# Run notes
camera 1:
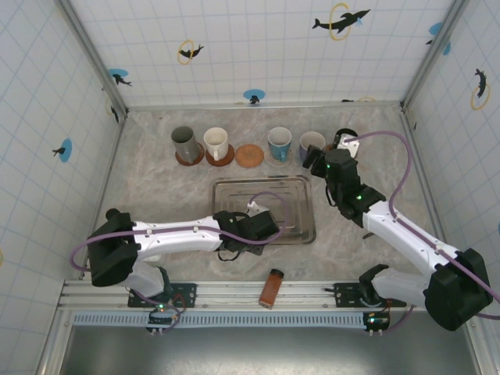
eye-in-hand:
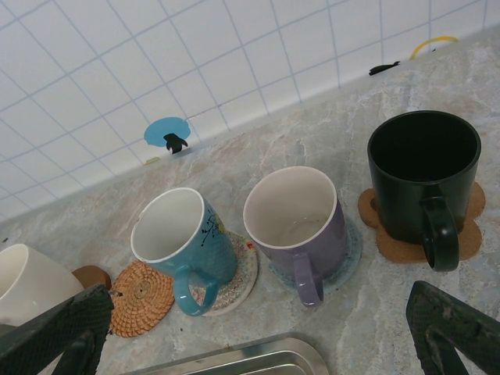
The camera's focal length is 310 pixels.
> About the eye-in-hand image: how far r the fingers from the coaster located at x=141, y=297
about 33.6 cm
